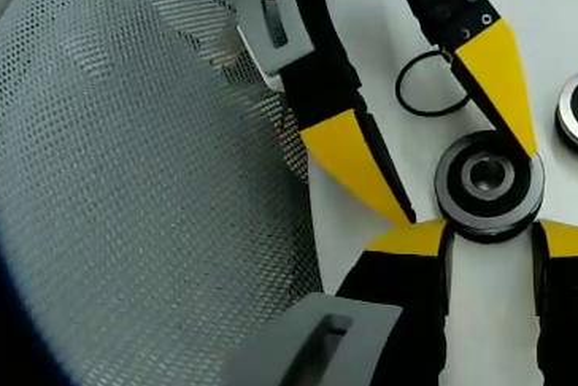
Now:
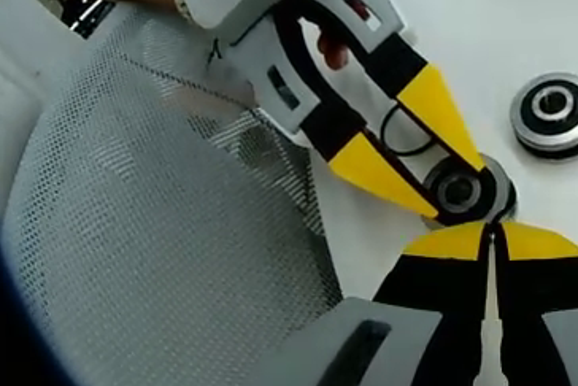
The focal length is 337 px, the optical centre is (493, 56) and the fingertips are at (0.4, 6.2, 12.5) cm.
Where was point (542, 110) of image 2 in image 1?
out of view
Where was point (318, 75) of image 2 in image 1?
[323, 10]
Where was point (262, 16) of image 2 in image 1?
out of view
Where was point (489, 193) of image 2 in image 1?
[522, 185]
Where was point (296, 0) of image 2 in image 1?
out of view
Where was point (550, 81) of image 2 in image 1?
out of view
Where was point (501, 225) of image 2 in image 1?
[539, 222]
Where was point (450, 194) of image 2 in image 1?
[476, 175]
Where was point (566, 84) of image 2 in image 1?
out of view
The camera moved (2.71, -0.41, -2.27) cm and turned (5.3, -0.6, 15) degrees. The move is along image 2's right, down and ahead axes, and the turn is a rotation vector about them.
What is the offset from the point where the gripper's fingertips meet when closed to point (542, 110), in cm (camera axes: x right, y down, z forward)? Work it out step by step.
In image 1: out of view, so can't triangulate
Depth by eye: about 15.5 cm
Right of the camera = (x - centre x) * depth / focal length = (542 - 493) * 15.5 / 337 = 2.3 cm
Down from the camera = (y - centre y) * depth / focal length = (110 - 56) * 15.5 / 337 = 2.5 cm
From the fingertips = (right, down, depth) - fingertips = (2.3, 2.5, 15.5) - (0.4, 6.2, 12.5) = (1.9, -3.7, 3.0) cm
If I closed now, would that point be between the fingertips? no
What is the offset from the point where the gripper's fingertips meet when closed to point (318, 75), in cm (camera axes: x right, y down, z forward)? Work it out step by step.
In image 1: (323, 10)
Lens distortion: too large to triangulate
Depth by eye: about 15.1 cm
Right of the camera: about -8.7 cm
Down from the camera: about 1.0 cm
From the fingertips = (right, down, depth) - fingertips = (-8.7, 1.0, 15.1) - (0.4, 6.2, 12.5) = (-9.1, -5.2, 2.6) cm
If I closed now, would that point be between the fingertips? no
